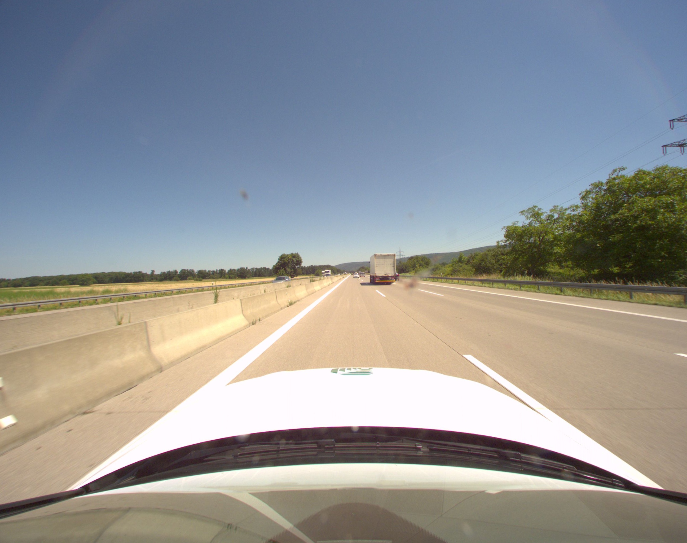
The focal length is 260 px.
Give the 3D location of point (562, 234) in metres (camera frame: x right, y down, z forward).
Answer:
(20.79, -3.39, 24.96)

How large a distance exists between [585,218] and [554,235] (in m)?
8.49

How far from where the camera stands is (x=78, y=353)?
3108mm

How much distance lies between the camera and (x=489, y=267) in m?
43.8

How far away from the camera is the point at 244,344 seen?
223 inches

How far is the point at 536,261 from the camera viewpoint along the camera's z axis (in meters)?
29.3

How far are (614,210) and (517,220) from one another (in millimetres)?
13157

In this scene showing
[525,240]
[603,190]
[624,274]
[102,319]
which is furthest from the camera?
[525,240]

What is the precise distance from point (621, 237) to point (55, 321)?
2840 centimetres

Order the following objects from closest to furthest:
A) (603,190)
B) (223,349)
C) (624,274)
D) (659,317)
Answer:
1. (223,349)
2. (659,317)
3. (624,274)
4. (603,190)

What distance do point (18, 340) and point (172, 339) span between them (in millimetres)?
2293

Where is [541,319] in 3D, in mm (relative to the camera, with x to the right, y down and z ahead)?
(5883, 1497, 7819)

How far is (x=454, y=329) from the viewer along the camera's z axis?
6745mm

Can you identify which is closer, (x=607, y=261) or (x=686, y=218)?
(x=686, y=218)

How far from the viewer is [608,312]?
9.04m

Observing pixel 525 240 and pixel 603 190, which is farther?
pixel 525 240

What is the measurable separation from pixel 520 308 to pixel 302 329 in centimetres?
883

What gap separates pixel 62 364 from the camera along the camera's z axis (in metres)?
2.94

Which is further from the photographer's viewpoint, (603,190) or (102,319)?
(603,190)

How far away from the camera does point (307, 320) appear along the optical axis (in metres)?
8.29

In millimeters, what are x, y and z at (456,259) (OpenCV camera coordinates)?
(23831, -2295, 56437)

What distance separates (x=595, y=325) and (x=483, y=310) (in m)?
3.31

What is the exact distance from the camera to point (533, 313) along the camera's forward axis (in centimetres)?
905
